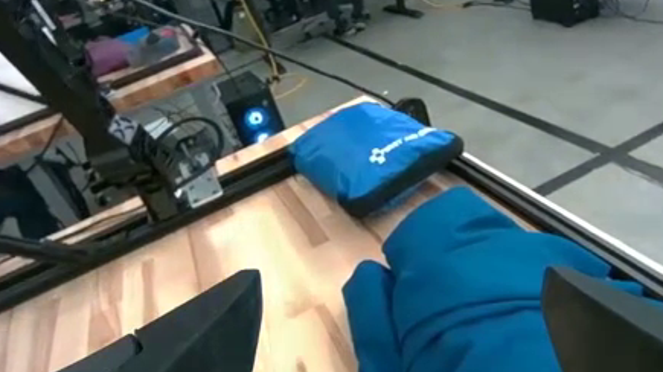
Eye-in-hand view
Point (x=479, y=83) and point (x=575, y=110): which of them is farther from the lens? Reply in plain English.
Between point (x=479, y=83) and point (x=575, y=110), the greater distance from the camera belongs to point (x=479, y=83).
Depth comparison between point (x=191, y=163) and point (x=476, y=202): which is farther? Reply in plain English.
Of point (x=191, y=163) and point (x=476, y=202), the more remote from the camera is point (x=191, y=163).
Find the distance between point (x=662, y=52) and the camera. Reply in plain English.
Point (x=662, y=52) lies at roughly 2.63 m from the camera.
Say the depth of point (x=333, y=168). Reply in plain English.
From the lens, point (x=333, y=168) is about 0.63 m away.
What's the camera's distance to point (x=608, y=63)? Reply in plain English.
Point (x=608, y=63) is at a depth of 2.71 m.
